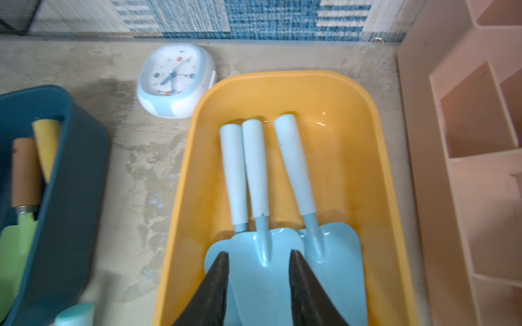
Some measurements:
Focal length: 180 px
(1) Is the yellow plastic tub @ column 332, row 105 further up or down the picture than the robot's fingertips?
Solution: up
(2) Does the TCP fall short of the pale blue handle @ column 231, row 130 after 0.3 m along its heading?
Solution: no
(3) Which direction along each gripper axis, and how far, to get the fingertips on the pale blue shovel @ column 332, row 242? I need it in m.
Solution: 0.067 m right, 0.050 m down and 0.058 m forward
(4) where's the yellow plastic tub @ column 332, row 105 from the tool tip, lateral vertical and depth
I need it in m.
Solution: 0.079 m right, 0.050 m up and 0.141 m forward
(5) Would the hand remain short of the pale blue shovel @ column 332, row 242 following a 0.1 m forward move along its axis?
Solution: no
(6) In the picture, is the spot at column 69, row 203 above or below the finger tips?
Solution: above
